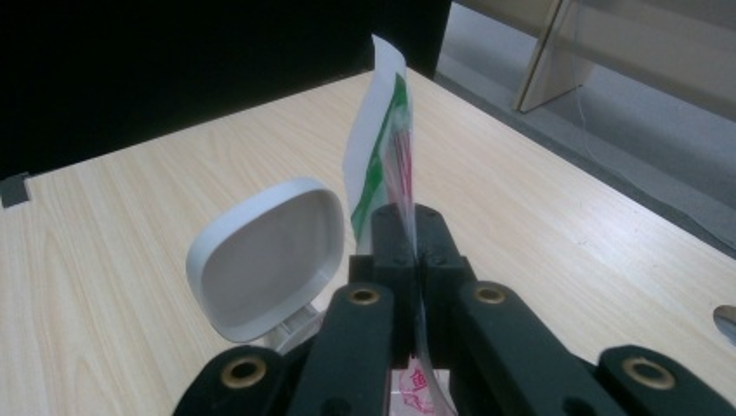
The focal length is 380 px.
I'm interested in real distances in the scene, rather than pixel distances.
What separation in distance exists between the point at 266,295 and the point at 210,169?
0.930 ft

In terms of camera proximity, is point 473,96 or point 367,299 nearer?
point 367,299

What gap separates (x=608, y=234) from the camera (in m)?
0.391

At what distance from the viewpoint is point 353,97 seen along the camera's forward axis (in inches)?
21.21

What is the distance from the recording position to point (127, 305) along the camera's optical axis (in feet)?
0.996

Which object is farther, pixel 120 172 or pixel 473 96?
pixel 473 96

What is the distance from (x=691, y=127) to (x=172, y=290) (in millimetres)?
2287

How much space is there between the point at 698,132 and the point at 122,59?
225.5 centimetres

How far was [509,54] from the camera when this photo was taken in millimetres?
2169

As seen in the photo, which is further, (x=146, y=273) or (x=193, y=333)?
(x=146, y=273)

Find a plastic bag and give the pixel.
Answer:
(382, 137)

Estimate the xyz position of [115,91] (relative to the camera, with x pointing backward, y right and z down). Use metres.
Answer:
(-0.518, -0.348, -0.162)

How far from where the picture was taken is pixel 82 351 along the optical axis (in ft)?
0.908

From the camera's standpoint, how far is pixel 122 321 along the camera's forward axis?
29.4 centimetres

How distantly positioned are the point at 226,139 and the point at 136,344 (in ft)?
0.834

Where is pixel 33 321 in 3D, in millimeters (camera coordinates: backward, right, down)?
(-290, -258, 88)

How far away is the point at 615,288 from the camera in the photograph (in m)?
0.345

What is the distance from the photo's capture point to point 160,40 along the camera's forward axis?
1.743ft
